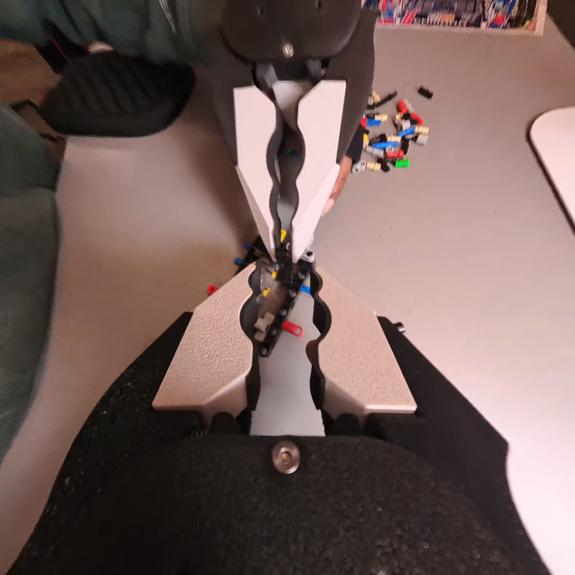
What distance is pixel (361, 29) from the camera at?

Its depth is about 12 cm.

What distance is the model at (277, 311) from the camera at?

Its depth is about 19 cm.

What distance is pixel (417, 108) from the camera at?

Its depth is about 24 cm.

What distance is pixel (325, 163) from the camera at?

Its depth is about 14 cm.

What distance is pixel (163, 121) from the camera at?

Its depth is about 27 cm.

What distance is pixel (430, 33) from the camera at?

Its depth is about 27 cm.

